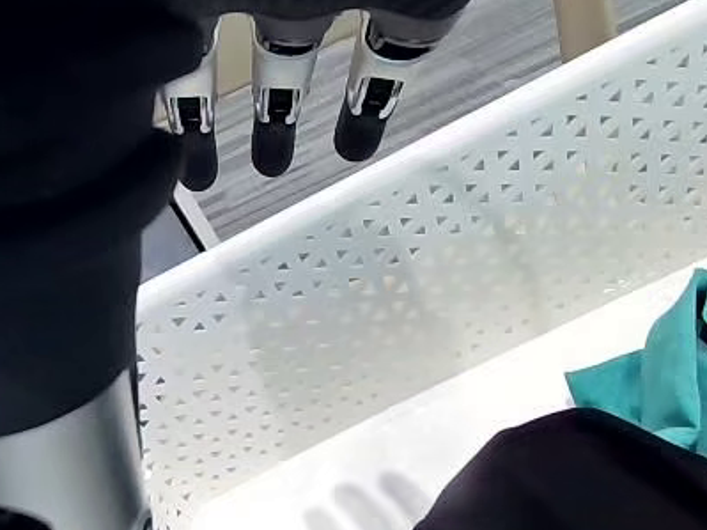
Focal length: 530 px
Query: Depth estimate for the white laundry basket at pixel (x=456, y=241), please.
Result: Roughly 9.4 inches.
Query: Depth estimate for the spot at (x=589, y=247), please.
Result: Roughly 10.4 inches.
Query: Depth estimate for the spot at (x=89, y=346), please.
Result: Roughly 2.1 inches.
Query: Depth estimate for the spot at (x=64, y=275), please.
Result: Roughly 1.9 inches.
